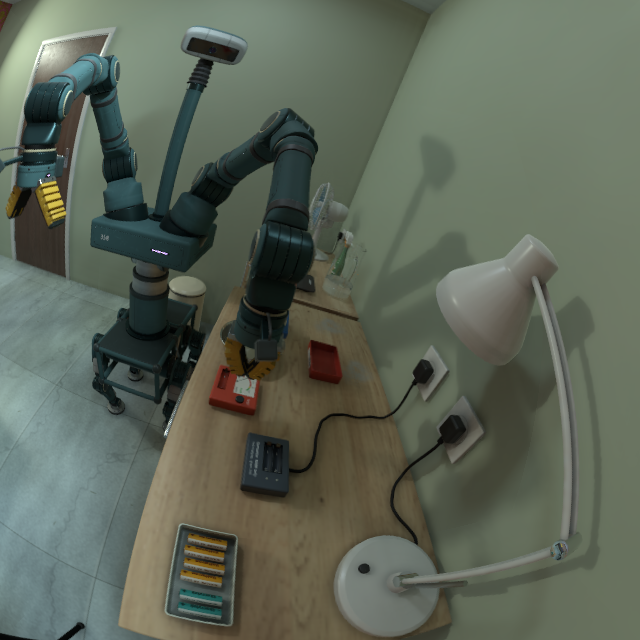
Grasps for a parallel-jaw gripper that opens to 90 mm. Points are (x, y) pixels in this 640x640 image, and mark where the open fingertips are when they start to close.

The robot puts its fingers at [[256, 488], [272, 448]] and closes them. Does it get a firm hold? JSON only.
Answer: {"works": false, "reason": "too_narrow"}

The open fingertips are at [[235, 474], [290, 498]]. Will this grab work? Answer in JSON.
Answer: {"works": true}

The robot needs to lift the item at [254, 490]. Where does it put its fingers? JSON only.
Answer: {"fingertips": [[236, 461], [292, 471]]}

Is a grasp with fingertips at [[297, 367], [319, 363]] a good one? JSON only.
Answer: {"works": true}

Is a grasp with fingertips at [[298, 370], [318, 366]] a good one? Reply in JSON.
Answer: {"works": true}

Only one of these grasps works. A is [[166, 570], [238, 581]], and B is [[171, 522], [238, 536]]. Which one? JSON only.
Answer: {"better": "A", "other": "off_balance"}

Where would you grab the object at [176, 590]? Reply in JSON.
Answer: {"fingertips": [[166, 567], [239, 582]]}

